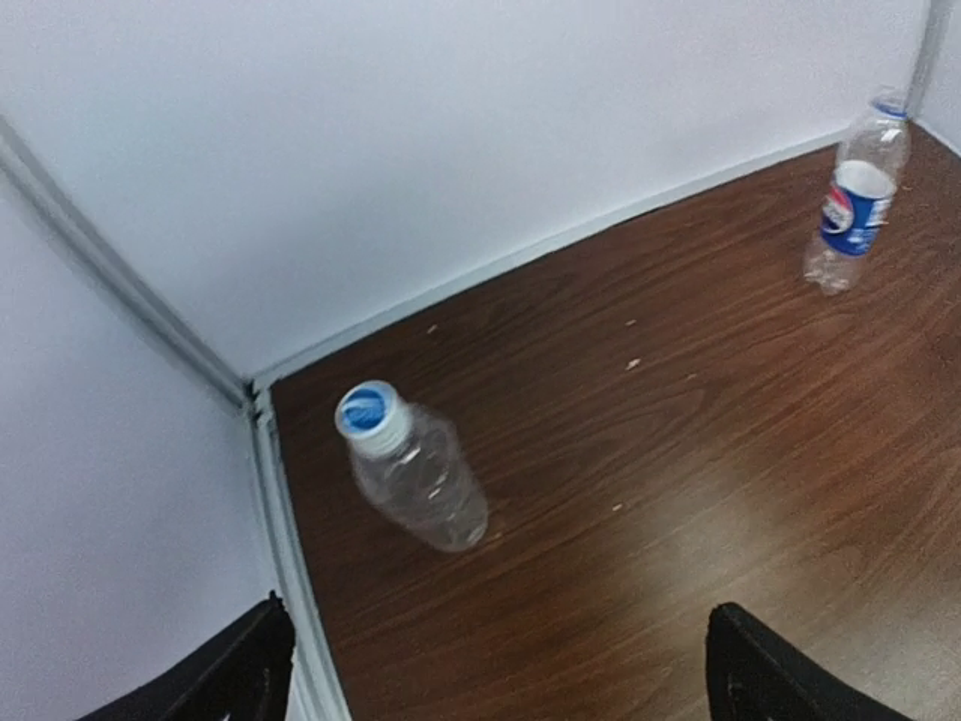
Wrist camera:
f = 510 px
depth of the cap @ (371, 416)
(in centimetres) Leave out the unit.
23.6

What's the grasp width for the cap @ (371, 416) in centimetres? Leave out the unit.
3.3

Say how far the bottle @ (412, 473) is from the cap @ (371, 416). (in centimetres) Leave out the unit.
4.8

